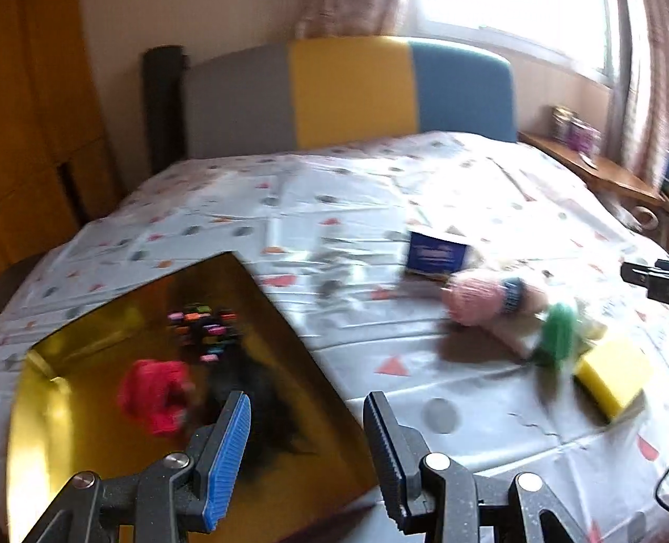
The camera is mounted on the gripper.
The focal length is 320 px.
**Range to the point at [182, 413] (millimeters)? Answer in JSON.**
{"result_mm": 214}

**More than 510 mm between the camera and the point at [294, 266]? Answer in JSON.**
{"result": false}

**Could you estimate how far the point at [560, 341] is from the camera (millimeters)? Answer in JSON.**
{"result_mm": 233}

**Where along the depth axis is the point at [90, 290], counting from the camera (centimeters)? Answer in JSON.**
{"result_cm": 39.2}

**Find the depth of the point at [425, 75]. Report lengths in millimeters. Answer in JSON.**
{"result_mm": 871}

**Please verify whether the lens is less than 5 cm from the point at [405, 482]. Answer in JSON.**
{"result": false}

